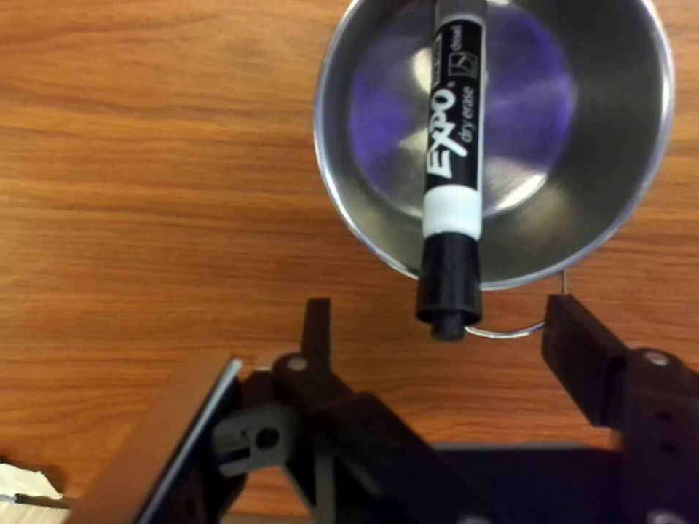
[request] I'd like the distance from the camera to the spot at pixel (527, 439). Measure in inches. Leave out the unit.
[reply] 10.0
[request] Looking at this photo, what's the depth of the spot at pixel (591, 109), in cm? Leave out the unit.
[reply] 17.4
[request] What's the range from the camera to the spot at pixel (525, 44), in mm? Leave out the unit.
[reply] 187
